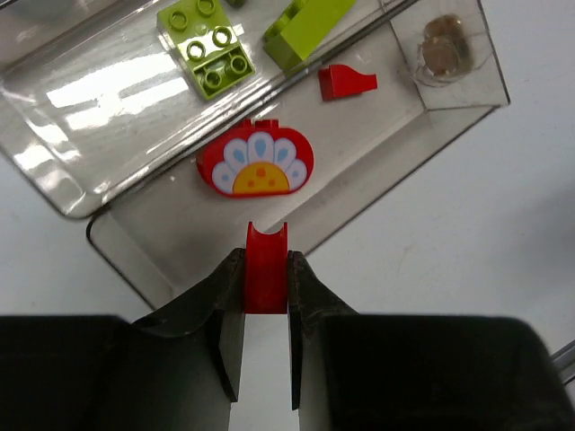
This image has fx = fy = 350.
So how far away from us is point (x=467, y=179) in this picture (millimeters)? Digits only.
292
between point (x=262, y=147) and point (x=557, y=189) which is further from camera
point (x=557, y=189)
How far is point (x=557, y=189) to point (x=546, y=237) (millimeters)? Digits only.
48
